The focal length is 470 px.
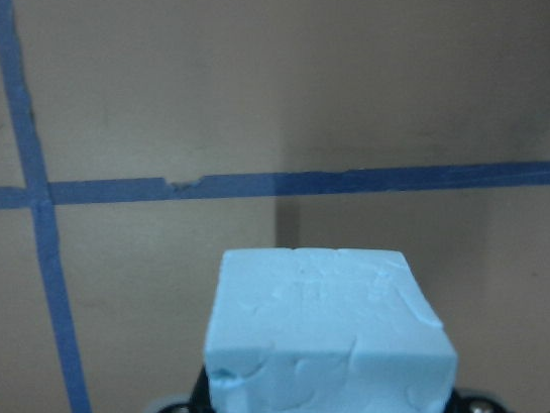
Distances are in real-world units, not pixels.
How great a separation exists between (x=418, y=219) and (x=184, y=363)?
0.13 meters

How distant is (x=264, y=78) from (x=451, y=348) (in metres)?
0.12

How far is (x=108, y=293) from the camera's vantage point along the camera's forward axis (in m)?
0.21

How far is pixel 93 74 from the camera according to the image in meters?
0.18

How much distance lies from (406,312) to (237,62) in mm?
111

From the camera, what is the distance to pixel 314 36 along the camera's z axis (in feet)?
0.58

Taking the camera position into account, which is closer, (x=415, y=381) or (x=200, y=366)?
(x=415, y=381)

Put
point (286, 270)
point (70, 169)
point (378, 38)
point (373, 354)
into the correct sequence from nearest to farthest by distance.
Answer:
point (373, 354) → point (286, 270) → point (378, 38) → point (70, 169)

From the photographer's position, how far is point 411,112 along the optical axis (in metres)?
0.18

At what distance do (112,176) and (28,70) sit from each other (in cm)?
5.2

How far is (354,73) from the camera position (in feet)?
0.59

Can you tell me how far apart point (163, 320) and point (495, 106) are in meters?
0.17

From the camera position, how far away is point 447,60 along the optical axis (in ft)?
0.58

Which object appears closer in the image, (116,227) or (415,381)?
(415,381)

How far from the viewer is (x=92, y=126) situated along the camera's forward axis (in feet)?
0.62

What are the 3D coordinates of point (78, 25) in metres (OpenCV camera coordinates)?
(-0.075, -0.069, 0.178)

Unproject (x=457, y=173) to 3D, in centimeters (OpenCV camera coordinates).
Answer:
(7.4, -1.3, 18.9)

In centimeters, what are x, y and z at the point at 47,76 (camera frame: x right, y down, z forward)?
(-9.0, -5.1, 18.5)

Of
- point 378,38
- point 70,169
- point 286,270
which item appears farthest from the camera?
point 70,169

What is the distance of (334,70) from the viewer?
0.587ft

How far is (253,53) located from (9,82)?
9.8cm

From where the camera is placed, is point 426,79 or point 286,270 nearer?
point 286,270

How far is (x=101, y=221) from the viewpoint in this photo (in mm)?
203
